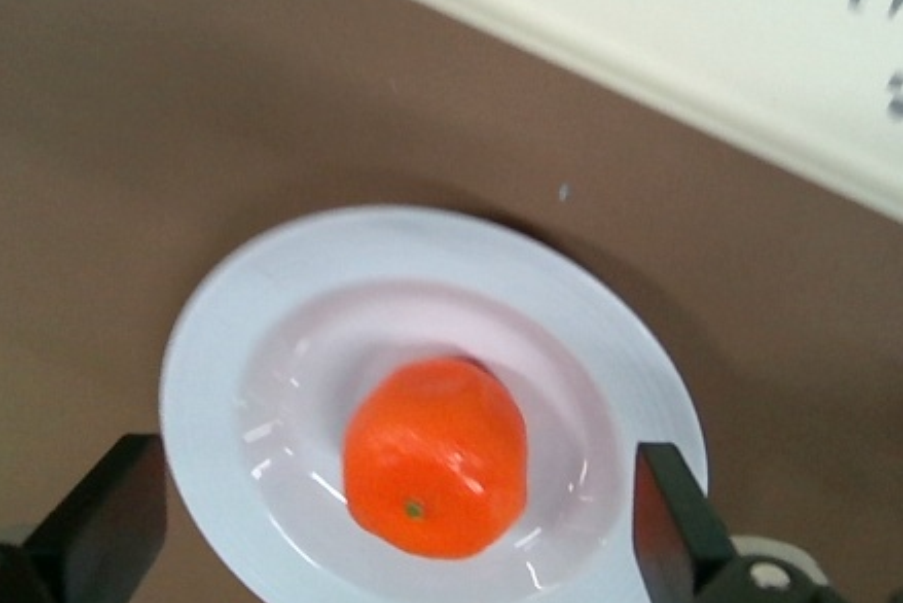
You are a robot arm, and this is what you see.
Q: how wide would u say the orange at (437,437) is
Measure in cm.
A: 7 cm.
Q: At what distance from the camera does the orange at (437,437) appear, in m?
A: 0.28 m.
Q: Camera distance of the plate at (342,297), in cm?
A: 31 cm.
